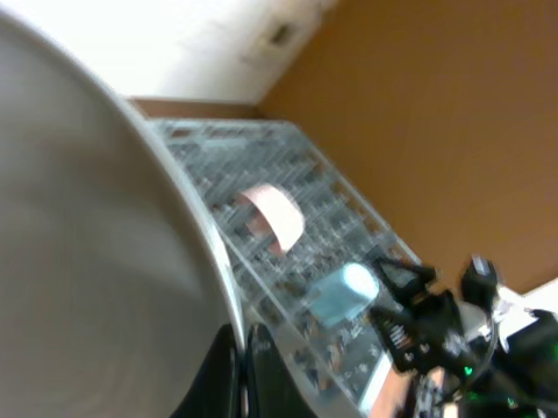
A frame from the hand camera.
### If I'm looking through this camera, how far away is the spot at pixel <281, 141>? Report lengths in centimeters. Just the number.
84.7

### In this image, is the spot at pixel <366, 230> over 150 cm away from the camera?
no

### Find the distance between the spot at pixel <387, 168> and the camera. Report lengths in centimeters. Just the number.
90.8

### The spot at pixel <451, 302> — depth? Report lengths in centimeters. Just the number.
44.8

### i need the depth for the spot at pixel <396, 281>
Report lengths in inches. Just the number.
20.0

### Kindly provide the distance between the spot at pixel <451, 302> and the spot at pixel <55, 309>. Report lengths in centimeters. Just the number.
43.1

